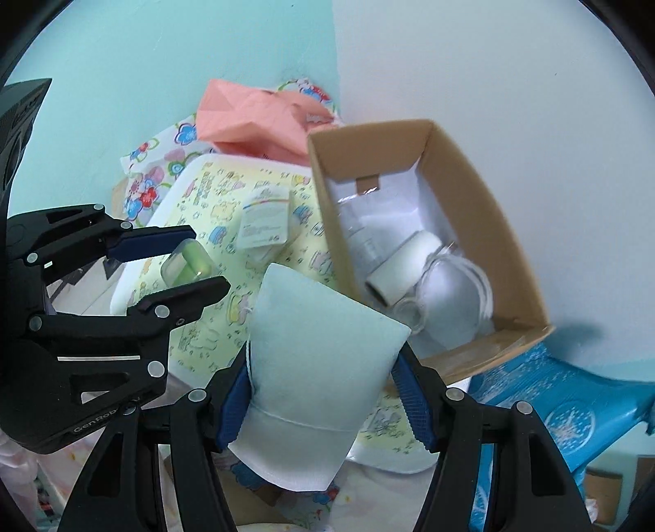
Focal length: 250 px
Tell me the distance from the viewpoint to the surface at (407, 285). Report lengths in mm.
291

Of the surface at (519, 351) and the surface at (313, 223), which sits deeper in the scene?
surface at (313, 223)

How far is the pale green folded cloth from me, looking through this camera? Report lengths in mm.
98

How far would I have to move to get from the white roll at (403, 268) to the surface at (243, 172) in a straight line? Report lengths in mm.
297

